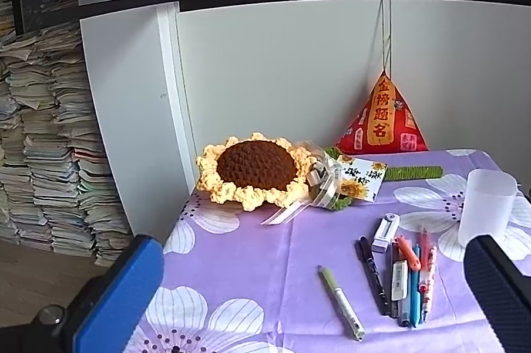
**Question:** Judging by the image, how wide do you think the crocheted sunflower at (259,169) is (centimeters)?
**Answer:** 19.6 cm

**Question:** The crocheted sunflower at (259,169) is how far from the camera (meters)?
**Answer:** 0.562 m

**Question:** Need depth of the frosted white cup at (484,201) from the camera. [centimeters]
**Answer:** 41.8 cm

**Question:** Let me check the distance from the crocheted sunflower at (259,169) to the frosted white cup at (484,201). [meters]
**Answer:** 0.338 m

